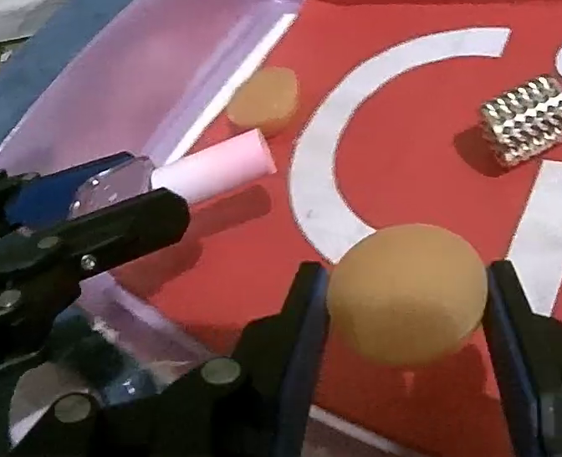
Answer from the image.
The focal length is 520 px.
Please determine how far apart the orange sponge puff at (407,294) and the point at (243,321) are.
9.2 cm
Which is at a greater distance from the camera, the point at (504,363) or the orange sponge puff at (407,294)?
the orange sponge puff at (407,294)
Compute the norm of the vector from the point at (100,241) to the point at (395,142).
12.5 cm
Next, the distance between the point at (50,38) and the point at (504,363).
59.3 cm
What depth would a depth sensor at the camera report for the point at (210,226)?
22.8 cm
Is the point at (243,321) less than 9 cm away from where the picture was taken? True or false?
false
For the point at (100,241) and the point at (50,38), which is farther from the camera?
the point at (50,38)
